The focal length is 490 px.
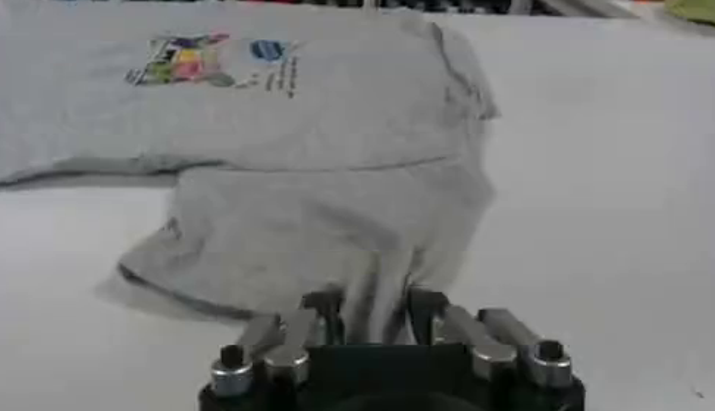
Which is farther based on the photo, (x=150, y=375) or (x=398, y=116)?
(x=398, y=116)

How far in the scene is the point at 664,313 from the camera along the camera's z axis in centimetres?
23.6

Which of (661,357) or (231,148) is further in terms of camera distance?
(231,148)

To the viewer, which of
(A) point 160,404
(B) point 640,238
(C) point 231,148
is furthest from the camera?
(C) point 231,148

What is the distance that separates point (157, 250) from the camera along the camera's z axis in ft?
0.825

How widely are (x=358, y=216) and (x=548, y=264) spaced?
0.106m

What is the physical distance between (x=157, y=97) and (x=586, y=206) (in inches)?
13.26

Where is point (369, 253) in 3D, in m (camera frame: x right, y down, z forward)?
(0.006, 0.025, 0.255)

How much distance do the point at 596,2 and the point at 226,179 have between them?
2.571 ft

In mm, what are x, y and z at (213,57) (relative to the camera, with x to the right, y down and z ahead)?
(-141, -145, 476)

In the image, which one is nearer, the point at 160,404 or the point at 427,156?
the point at 160,404

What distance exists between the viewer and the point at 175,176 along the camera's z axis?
1.031 feet

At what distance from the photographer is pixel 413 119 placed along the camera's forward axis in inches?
15.05

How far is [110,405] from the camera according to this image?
18.7 cm

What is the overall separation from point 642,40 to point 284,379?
2.162 feet

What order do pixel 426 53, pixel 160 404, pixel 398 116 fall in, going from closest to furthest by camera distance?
pixel 160 404 < pixel 398 116 < pixel 426 53

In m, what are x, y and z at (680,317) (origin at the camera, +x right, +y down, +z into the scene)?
(0.159, 0.055, 0.235)

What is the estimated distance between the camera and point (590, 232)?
286mm

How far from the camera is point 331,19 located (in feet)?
1.952

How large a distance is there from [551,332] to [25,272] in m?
0.257

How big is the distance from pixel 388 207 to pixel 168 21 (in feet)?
1.378

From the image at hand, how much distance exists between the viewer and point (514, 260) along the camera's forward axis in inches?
10.37

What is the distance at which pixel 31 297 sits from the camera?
0.228 meters
